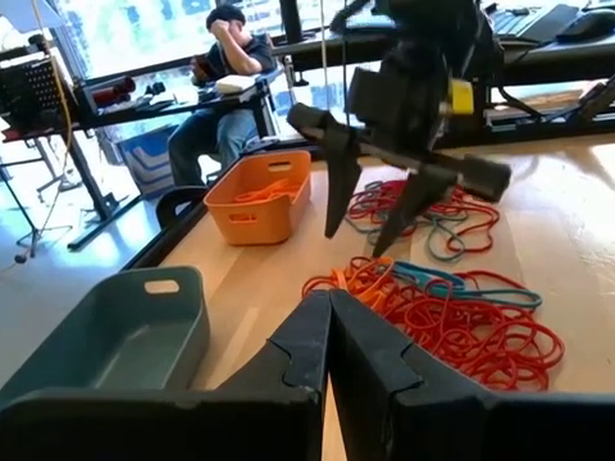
How far do I shift left or right to line up with the yellow tag near x=460, y=87 (inches)? Reply in plain English. The arm's lateral step to align the jaws with the yellow tag near x=460, y=87 is 4.7 in right.
I need to point straight at the slate blue basket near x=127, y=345. How much left/right, how much up/down (inches)? Reply in plain English. Depth aside, aligning with the slate blue basket needs a move of 6.2 in left and 6.4 in down.
Depth of the slate blue basket from the viewer (inches)? Reply in plain English. As far as I can tell, the slate blue basket is 14.4 in from the camera.
End effector frame, image vertical: up or down toward the yellow tag near x=460, y=87? Reply in plain English. In the wrist camera image, pointing straight at the yellow tag near x=460, y=87 requires the gripper to move up.
